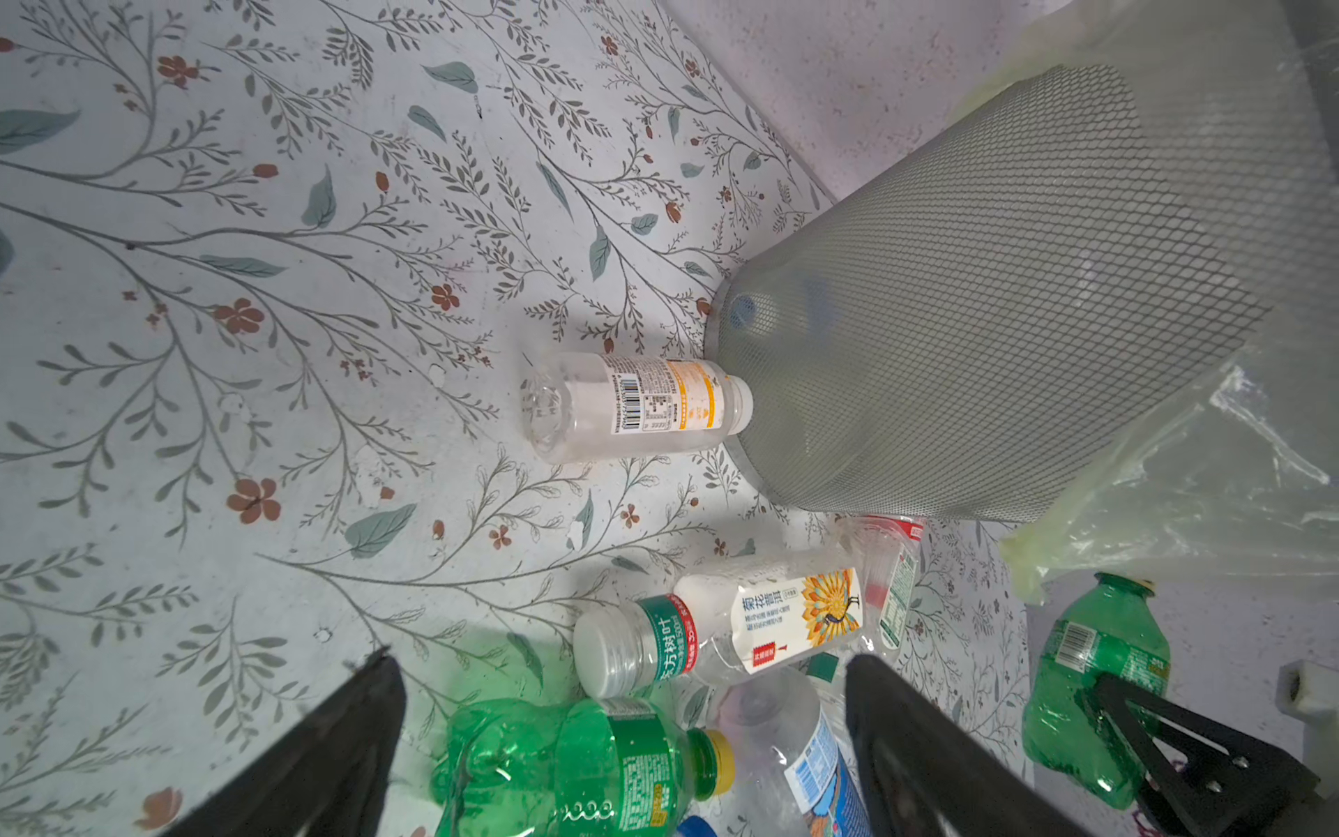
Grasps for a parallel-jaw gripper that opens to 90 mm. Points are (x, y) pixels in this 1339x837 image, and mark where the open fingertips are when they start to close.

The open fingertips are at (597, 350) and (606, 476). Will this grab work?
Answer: Yes

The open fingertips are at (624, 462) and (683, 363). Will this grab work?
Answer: No

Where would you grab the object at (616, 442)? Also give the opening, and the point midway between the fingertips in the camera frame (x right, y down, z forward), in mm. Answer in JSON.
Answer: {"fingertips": [[628, 347], [641, 475]], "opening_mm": 75, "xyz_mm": [2, -3, 287]}

